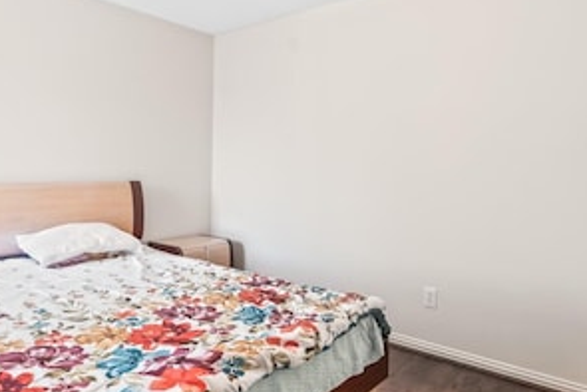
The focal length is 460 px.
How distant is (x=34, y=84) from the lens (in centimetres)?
309

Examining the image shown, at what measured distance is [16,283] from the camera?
96.2 inches

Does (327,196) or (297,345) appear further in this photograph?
(327,196)

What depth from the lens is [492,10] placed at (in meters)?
2.85

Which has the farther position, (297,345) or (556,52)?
(556,52)

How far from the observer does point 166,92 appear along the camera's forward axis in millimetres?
4025

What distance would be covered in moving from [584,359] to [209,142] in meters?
3.30

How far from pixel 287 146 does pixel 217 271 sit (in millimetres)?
1493

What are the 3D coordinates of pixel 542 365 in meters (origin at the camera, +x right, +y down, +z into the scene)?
(1.39, 0.94, 2.85)

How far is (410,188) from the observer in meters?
3.25

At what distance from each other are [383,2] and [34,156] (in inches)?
107

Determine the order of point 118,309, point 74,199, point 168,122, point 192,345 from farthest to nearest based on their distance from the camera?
1. point 168,122
2. point 74,199
3. point 118,309
4. point 192,345

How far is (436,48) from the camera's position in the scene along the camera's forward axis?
307 centimetres

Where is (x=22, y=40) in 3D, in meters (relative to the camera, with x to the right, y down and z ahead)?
(-1.89, -1.09, 3.00)

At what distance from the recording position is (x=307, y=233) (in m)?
3.84

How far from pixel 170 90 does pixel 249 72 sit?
74 cm

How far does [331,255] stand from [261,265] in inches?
30.6

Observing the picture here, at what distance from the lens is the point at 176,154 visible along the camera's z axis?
164 inches

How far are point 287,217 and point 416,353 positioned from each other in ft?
4.62

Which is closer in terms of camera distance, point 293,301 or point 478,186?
point 293,301

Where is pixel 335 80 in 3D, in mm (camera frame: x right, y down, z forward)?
(300, -915, 3560)

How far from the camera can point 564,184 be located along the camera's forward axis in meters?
2.71

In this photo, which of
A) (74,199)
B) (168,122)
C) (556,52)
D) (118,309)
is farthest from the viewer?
(168,122)
